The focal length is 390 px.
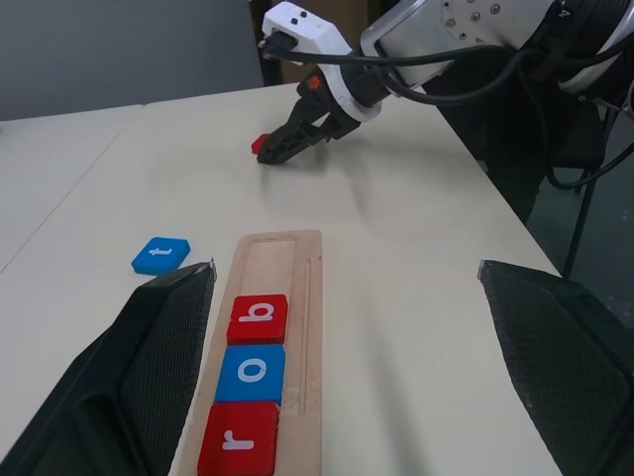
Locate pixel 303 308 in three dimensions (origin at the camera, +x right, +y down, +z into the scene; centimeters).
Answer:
(-0.8, 4.3, 24.6)

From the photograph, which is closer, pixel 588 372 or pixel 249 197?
pixel 588 372

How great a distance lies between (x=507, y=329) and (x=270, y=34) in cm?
29.6

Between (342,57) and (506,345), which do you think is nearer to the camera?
(506,345)

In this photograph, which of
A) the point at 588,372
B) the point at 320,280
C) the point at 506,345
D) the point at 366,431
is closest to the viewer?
the point at 588,372

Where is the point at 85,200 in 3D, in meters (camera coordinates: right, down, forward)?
(-0.238, -0.040, 0.403)

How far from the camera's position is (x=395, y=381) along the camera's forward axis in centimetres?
20.5

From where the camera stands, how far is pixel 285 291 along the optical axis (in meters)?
0.26

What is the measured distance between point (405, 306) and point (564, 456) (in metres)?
0.17

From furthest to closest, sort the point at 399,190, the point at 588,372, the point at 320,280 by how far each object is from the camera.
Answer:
1. the point at 399,190
2. the point at 320,280
3. the point at 588,372

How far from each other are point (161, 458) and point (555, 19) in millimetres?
316

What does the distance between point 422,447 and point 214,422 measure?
3.83 inches

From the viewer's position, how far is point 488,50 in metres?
0.27

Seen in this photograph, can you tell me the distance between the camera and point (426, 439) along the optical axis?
0.593 feet

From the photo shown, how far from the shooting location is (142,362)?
0.06m

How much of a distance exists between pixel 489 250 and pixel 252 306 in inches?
6.68

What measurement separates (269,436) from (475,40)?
0.28m

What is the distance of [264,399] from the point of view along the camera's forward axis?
19.3cm

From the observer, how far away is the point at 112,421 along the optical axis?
58 millimetres

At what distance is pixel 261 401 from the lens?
0.19 metres

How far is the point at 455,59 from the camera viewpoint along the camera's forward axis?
27.6 centimetres

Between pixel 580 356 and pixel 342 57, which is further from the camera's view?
pixel 342 57

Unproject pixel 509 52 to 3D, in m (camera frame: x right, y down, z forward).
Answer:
(0.135, -0.132, 0.272)
